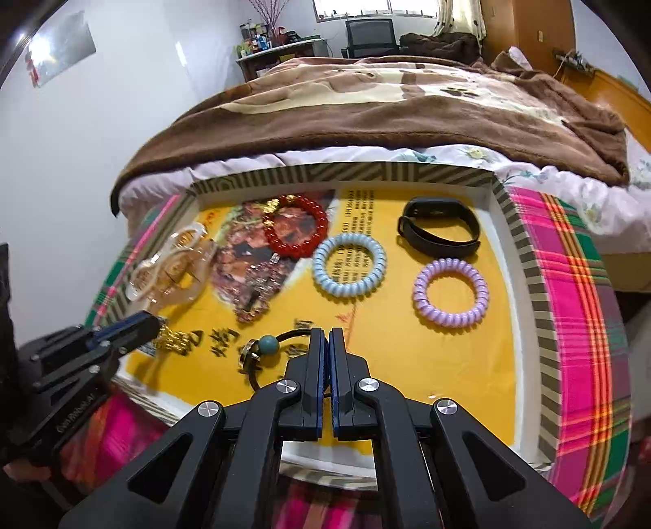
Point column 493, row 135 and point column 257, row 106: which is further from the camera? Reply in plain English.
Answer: My answer is point column 257, row 106.
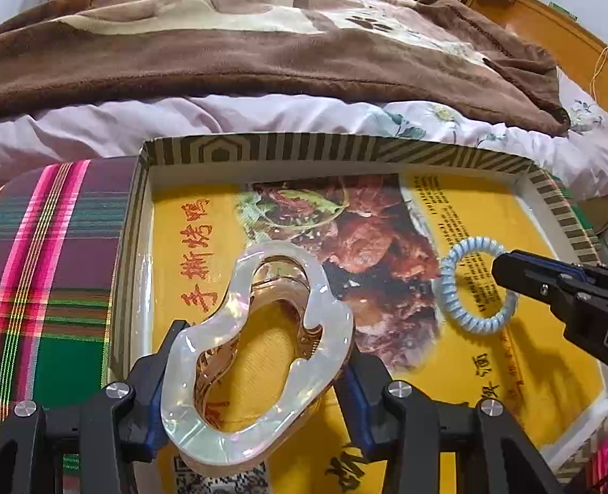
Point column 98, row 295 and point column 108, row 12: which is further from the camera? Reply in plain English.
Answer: My answer is point column 108, row 12.
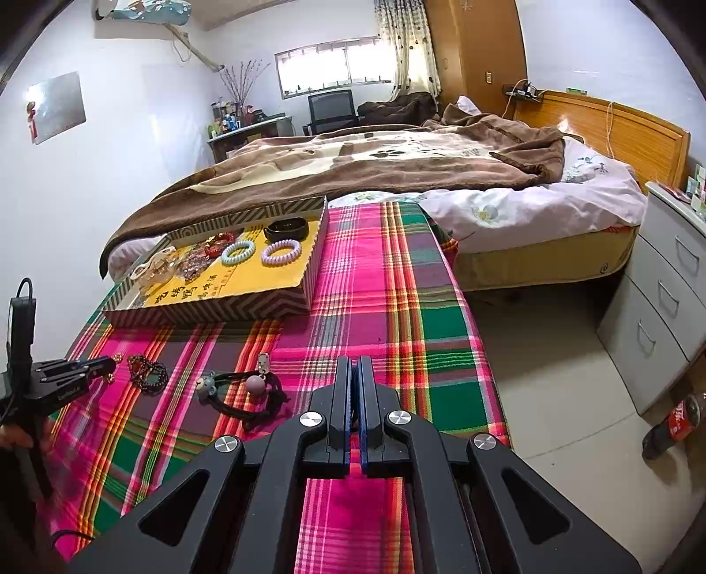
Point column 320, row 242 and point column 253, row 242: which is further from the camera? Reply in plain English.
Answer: My answer is point column 253, row 242.
